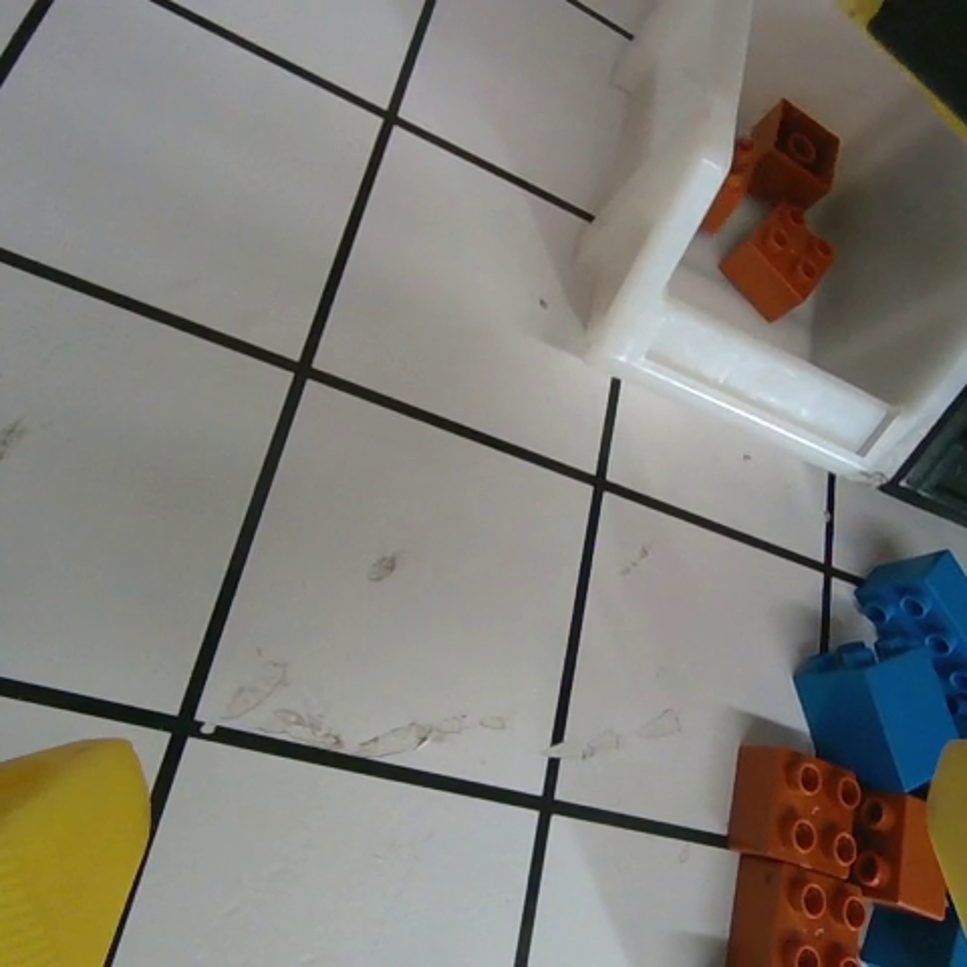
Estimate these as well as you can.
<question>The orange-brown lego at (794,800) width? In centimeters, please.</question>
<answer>4 centimeters</answer>
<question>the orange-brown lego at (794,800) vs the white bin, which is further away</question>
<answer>the white bin</answer>
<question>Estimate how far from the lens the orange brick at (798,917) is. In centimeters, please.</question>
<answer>23 centimeters</answer>
